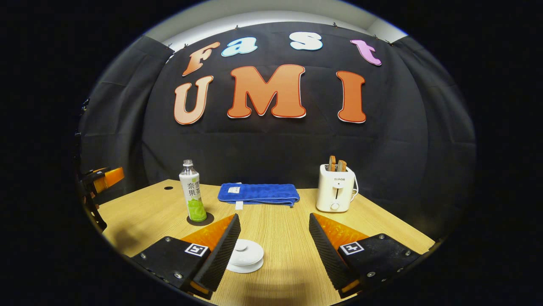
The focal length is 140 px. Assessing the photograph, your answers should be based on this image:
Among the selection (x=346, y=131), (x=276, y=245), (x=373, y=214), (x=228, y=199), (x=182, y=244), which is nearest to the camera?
(x=182, y=244)

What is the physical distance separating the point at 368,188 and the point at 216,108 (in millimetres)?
1039

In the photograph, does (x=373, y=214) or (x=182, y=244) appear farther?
(x=373, y=214)

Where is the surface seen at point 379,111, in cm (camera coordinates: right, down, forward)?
(63.2, -30.2, 58.2)

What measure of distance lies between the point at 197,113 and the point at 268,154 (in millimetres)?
496

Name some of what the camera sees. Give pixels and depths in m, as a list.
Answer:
- towel [258, 194]: 0.602 m
- white toaster [335, 193]: 0.433 m
- white teacup [245, 256]: 0.186 m
- bottle [193, 197]: 0.340 m
- pale wooden table [280, 238]: 0.316 m
- dark round coaster [208, 220]: 0.375 m

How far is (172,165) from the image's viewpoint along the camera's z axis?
727 mm

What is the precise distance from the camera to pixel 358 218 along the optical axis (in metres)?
0.369

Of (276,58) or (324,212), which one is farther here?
(276,58)

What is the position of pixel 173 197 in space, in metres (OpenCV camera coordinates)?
(-0.490, 0.232, 0.516)

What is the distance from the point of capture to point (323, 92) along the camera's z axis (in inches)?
23.28

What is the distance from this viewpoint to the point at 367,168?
66.5cm

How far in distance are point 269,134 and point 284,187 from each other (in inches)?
12.25

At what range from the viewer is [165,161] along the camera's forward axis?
728mm

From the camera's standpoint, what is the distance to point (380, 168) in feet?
2.061

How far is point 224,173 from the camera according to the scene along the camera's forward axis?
710mm

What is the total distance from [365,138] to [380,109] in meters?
0.246

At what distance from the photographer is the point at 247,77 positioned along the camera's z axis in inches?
23.90
